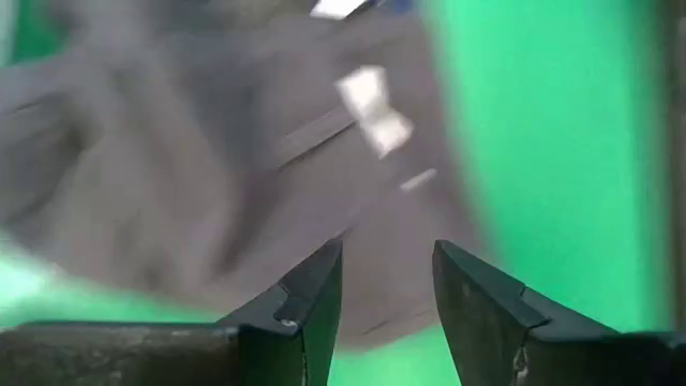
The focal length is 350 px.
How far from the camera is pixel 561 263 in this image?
0.186 m

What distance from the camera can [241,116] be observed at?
10.51 inches

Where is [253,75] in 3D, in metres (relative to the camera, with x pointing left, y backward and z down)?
(0.072, -0.268, -0.093)

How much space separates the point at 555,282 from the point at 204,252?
23.4 cm

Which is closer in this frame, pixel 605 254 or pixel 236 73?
pixel 605 254

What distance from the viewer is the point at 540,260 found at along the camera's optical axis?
18.9 cm

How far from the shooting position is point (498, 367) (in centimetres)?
6.6

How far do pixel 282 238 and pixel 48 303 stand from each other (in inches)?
10.04

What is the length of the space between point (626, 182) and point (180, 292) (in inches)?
11.80

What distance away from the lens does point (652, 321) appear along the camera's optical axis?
17.0 cm

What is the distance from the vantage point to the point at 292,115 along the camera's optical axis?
0.828 feet

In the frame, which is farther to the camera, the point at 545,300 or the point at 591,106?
the point at 591,106

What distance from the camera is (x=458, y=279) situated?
83 millimetres

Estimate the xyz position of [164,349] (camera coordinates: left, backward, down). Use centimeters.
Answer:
(1.9, -3.6, 1.6)

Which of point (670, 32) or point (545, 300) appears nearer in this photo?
point (545, 300)

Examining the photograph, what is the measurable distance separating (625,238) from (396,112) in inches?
5.64

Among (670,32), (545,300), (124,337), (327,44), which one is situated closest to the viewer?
(124,337)

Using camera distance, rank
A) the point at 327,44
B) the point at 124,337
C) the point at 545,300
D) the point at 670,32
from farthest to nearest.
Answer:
the point at 327,44, the point at 670,32, the point at 545,300, the point at 124,337

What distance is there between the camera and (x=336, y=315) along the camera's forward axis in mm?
90

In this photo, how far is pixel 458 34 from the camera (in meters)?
0.215

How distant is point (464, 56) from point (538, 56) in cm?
4.1

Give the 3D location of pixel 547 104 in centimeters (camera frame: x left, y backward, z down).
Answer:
(-11.4, -19.5, -5.2)

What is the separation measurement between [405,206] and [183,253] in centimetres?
17.5
